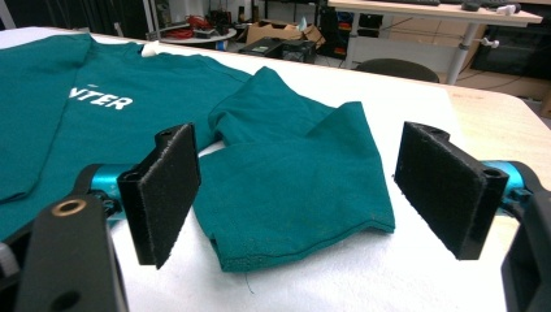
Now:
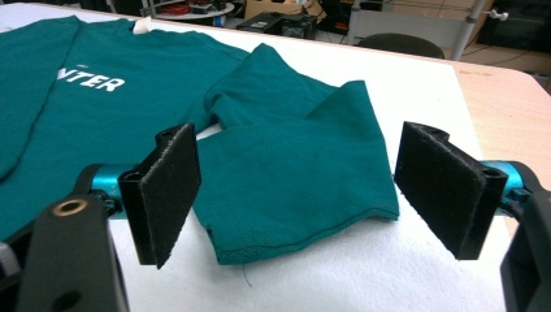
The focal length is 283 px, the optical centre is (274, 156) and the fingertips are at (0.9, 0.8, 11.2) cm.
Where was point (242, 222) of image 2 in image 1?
[244, 232]
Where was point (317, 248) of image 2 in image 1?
[317, 259]
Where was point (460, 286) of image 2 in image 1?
[455, 296]
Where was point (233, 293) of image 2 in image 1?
[235, 300]
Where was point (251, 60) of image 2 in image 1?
[253, 82]
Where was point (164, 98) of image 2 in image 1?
[170, 116]
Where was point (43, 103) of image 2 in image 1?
[59, 120]
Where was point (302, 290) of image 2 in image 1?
[302, 298]
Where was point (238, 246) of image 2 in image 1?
[241, 254]
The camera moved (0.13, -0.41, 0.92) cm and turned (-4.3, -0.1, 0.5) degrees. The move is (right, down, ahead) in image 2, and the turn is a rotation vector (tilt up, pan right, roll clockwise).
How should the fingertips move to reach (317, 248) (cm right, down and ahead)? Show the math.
In image 1: (317, 259)
Lens distortion: small
Without the rotation = (317, 259) rotated by (4.3, 0.1, -0.5) degrees = (317, 235)
Parallax in y = 235 - 248 = -13 px
Pixels from centre = 235 - 156 = 79 px
Depth = (focal length * move down - pixels from centre * move ahead) / parallax = (283 * (-0.41) - 79 * 0.92) / (-13) = (-116.03 - 72.68) / (-13) = -188.71 / (-13) = 14.5 cm
Right of the camera = (x - centre x) * depth / focal length = (317 - 274) * 14.5 / 283 = 2.2 cm
Down from the camera = (y - centre y) * depth / focal length = (248 - 156) * 14.5 / 283 = 4.7 cm
Offset = (right, down, depth) - fingertips = (2.2, 4.7, 14.5) - (0.9, 0.8, 11.2) = (1.3, 3.9, 3.3) cm
If I closed now, would that point be between the fingertips? no
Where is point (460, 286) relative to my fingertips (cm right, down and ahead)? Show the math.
In image 1: (455, 296)
Lens distortion: small
Without the rotation = (455, 296) rotated by (4.3, 0.1, -0.5) degrees = (451, 269)
Parallax in y = 269 - 286 = -17 px
Pixels from centre = 269 - 156 = 113 px
Depth = (focal length * move down - pixels from centre * move ahead) / parallax = (283 * (-0.41) - 113 * 0.92) / (-17) = (-116.03 - 103.96) / (-17) = -219.99 / (-17) = 12.9 cm
Right of the camera = (x - centre x) * depth / focal length = (460 - 274) * 12.9 / 283 = 8.5 cm
Down from the camera = (y - centre y) * depth / focal length = (286 - 156) * 12.9 / 283 = 5.9 cm
Offset = (right, down, depth) - fingertips = (8.5, 5.9, 12.9) - (0.9, 0.8, 11.2) = (7.6, 5.1, 1.7) cm
If I closed now, would that point be between the fingertips? no
